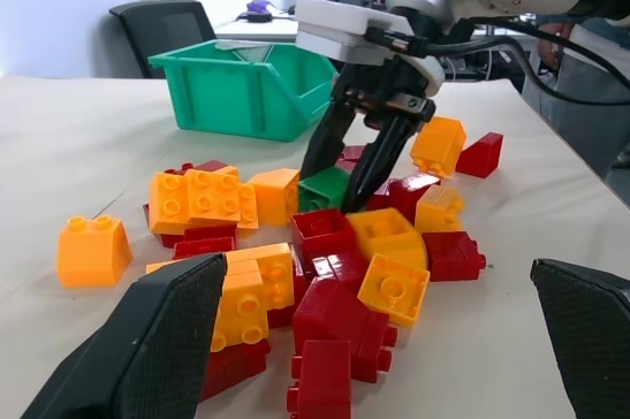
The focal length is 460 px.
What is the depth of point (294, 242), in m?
0.296
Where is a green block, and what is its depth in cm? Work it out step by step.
Location: (320, 190)
Endpoints: (298, 191), (346, 186)
Apparent size = √((346 − 298)² + (191 − 186)²) = 48 px
Physical size ≈ 3.6 cm
Depth = focal length × physical size / apparent size = 460 × 3.6 / 48 = 34.5 cm
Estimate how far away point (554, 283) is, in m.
0.094
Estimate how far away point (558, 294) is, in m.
0.093
